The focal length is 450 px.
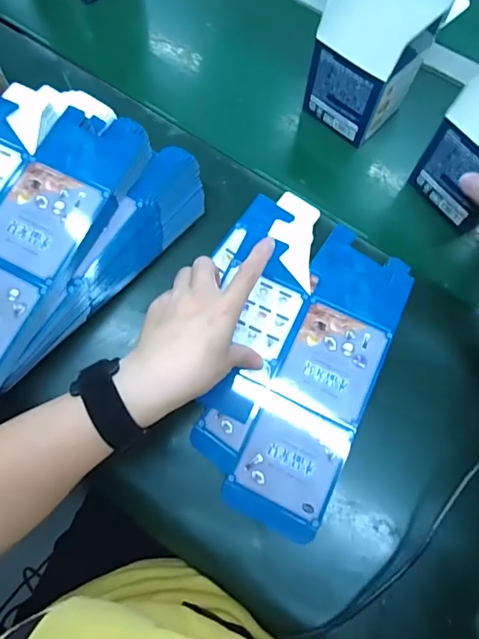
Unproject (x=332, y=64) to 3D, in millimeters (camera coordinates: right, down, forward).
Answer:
(89, -245, 409)

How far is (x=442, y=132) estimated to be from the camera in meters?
0.385

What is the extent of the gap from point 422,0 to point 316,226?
21.6cm

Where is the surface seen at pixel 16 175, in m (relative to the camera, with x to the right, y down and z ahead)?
(-0.184, -0.119, 0.368)

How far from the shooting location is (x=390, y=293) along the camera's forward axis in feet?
1.314

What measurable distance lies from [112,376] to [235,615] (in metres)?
0.233

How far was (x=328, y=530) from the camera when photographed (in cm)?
37.4

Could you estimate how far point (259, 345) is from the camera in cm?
39.3

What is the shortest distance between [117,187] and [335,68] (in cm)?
23.7

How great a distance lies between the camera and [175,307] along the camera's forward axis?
1.087 ft

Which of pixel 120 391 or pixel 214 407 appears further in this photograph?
pixel 214 407

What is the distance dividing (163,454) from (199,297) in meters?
0.141

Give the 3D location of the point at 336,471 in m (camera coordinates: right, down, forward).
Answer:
(0.078, 0.120, 0.370)

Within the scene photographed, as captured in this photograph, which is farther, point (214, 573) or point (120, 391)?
point (214, 573)

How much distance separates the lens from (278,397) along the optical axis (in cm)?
38.6

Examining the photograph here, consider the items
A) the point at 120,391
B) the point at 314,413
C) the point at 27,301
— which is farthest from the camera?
the point at 314,413

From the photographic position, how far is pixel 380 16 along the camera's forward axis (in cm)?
38.0

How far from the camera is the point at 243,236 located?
0.420 meters

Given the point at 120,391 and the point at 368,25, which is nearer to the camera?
the point at 120,391

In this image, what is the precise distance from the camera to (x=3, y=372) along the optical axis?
1.140 feet

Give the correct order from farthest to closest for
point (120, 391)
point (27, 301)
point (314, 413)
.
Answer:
point (314, 413) → point (27, 301) → point (120, 391)

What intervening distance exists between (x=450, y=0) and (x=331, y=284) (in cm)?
26.4

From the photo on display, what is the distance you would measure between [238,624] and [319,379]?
0.668ft
